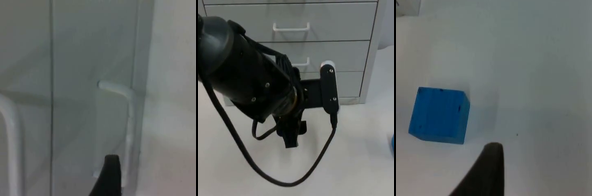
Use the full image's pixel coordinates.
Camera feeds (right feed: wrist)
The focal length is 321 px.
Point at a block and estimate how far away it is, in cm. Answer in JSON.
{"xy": [439, 114], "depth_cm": 33.6}
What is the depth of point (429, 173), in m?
0.365
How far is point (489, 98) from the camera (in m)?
0.396
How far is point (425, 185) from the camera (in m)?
0.360
